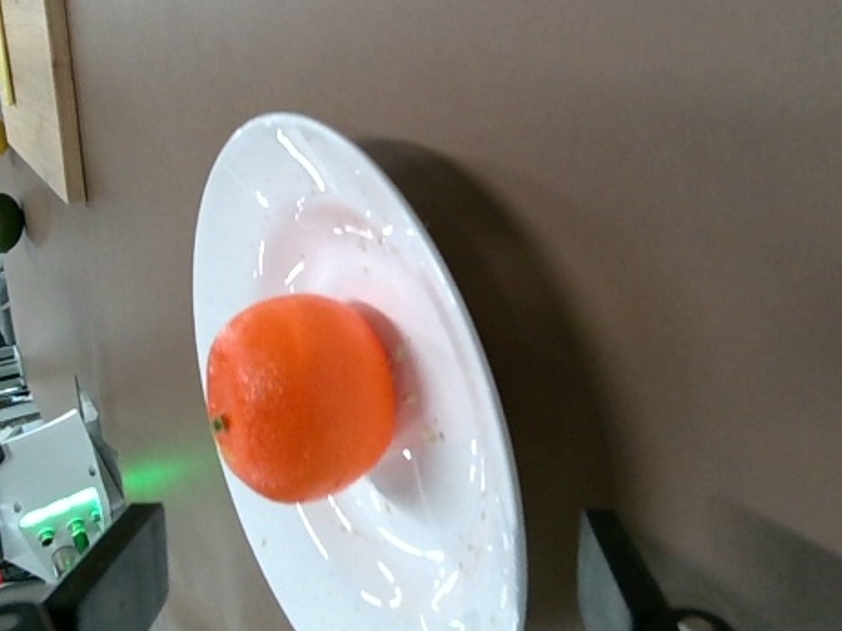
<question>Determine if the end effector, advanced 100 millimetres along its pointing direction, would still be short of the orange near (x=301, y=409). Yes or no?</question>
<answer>no</answer>
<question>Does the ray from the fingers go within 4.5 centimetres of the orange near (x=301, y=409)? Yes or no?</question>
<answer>yes</answer>
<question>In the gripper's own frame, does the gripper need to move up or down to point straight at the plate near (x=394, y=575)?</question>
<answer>Down.</answer>
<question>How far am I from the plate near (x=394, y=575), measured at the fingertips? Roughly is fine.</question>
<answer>Roughly 12 centimetres.</answer>
